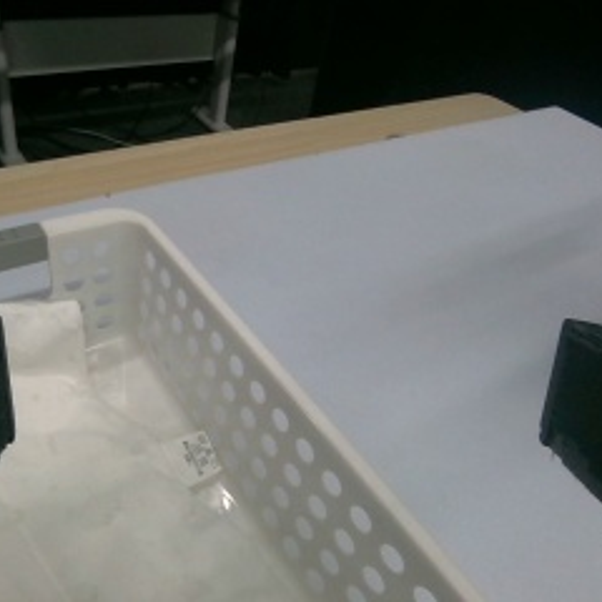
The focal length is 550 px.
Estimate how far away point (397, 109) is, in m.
0.65
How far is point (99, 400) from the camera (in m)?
0.25
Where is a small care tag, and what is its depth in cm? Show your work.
Position in the image: (189, 450)
Opposite edges: (183, 437), (204, 479)
Span in the image = √((204 - 183)² + (479 - 437)²) = 47 px
Real span ≈ 2.0 cm
Depth = focal length · real span / span in the image = 550 · 2.0 / 47 = 23.4 cm
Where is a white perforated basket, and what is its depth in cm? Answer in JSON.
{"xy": [359, 553], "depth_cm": 17.5}
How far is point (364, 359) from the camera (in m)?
0.31
